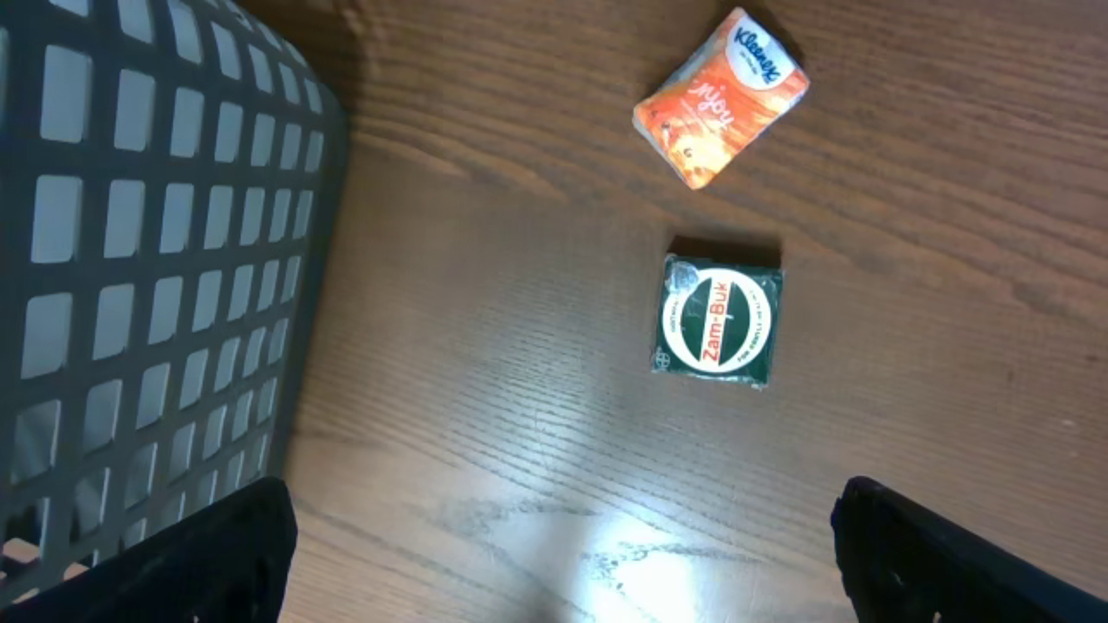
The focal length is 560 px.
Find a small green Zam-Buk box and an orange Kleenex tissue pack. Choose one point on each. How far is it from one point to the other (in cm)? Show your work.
Small green Zam-Buk box: pixel (721, 296), depth ≈ 29.4 cm
Orange Kleenex tissue pack: pixel (736, 87), depth ≈ 27.1 cm
Gap across the image ≈ 10.1 cm
Depth gap = 29.4 − 27.1 = 2.3 cm
Straight-line distance = √(gap across the image² + depth gap²) = √(10.1² + 2.3²) = 10.4 cm
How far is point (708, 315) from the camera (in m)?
0.296
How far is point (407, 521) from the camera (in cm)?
37.4
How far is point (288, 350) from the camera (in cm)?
32.9
